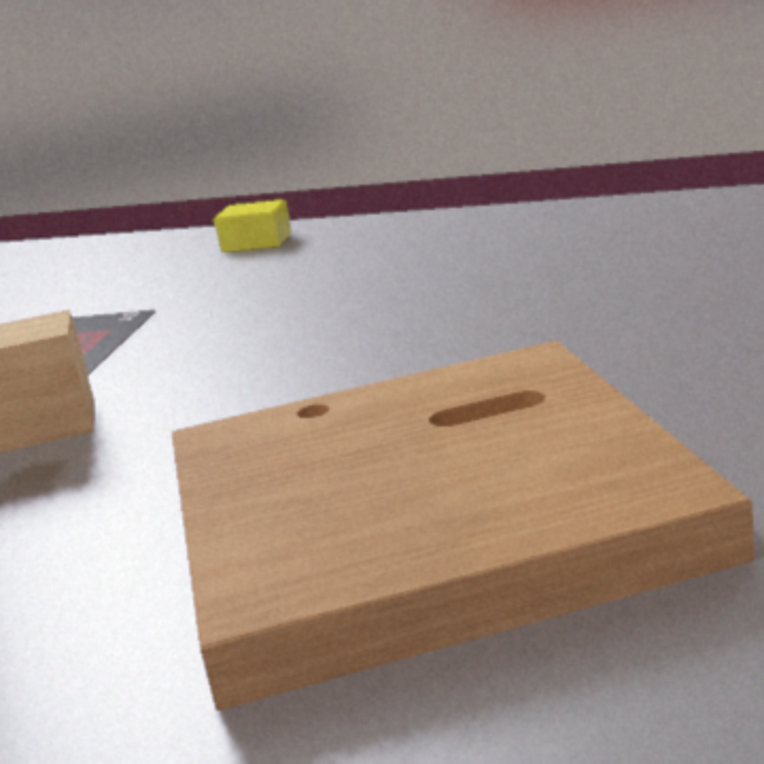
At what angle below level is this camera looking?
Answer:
Approximately 22°
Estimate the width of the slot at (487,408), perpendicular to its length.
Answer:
Approximately 1.1 cm
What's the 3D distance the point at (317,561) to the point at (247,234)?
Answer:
Approximately 30.6 cm
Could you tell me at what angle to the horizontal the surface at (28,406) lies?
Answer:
Approximately 90°
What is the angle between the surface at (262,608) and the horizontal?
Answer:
Approximately 0°
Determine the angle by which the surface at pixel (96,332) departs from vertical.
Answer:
Approximately 90°
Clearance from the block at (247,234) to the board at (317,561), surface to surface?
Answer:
Approximately 21.7 cm
